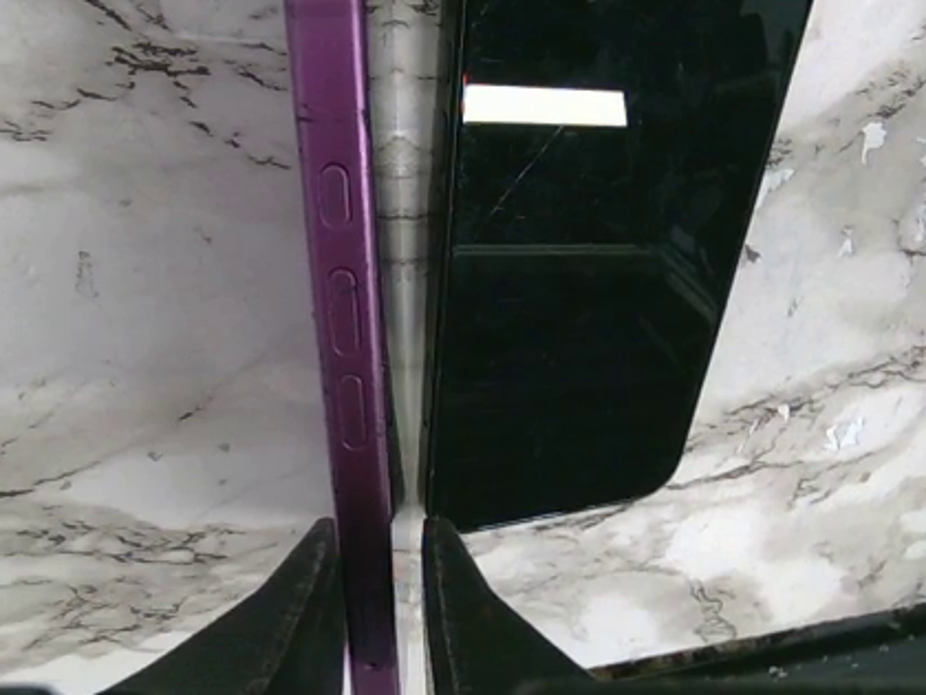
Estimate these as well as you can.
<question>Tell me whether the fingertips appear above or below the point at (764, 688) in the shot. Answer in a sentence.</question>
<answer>In the shot, the fingertips are above the point at (764, 688).</answer>
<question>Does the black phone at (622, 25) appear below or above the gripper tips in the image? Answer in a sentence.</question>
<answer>The black phone at (622, 25) appears above the gripper tips in the image.</answer>
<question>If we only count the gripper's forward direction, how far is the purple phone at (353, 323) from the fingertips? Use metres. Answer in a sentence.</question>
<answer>Depth-wise, along the approach, the purple phone at (353, 323) lies in front of the fingers by 0.012 m.</answer>
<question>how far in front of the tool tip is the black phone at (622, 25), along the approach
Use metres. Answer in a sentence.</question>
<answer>The forward distance from the fingertips along the gripper's pointing direction to the black phone at (622, 25) is 0.072 m.</answer>
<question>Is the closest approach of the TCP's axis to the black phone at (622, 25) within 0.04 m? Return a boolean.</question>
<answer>False</answer>
